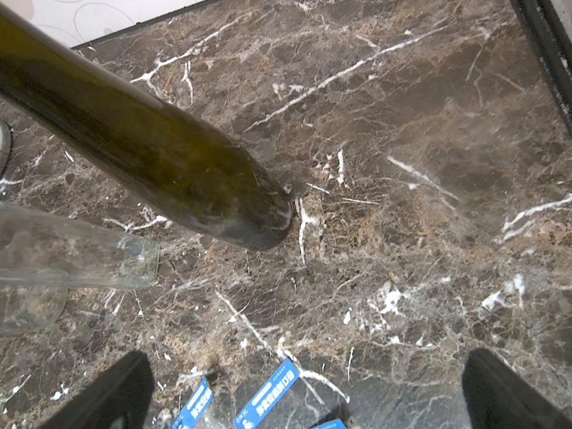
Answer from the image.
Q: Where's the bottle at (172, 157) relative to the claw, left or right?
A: left
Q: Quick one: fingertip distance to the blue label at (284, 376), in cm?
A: 26.3cm
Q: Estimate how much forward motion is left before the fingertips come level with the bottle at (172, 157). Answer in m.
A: 0.107m
